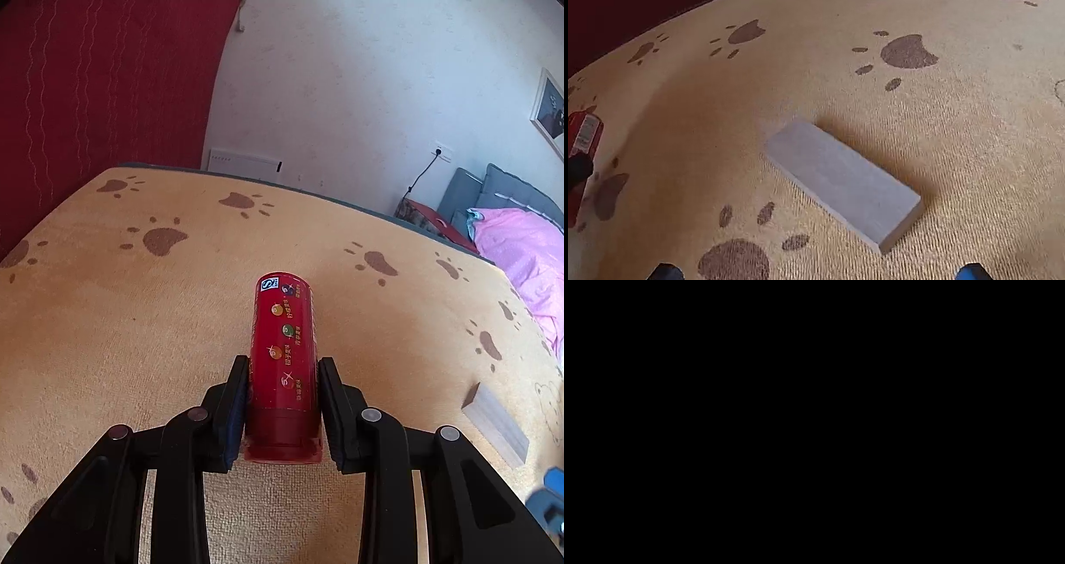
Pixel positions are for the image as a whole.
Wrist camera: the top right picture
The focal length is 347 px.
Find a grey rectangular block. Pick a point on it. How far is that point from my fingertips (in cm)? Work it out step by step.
Where the fingertips would meet: at (824, 263), depth ≈ 12.9 cm
Grey rectangular block: at (841, 184), depth ≈ 16.2 cm
Forward = object depth − fingertip depth = 16.2 − 12.9 = 3.3 cm
Right of the fingertips ≈ 0.8 cm
Down from the fingertips ≈ -2.9 cm
Total distance = √(forward² + right² + down²) = √(3.3² + 0.8² + (-2.9)²) = 4.5 cm
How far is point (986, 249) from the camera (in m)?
0.14
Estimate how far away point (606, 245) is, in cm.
20.4
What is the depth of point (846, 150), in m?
0.17
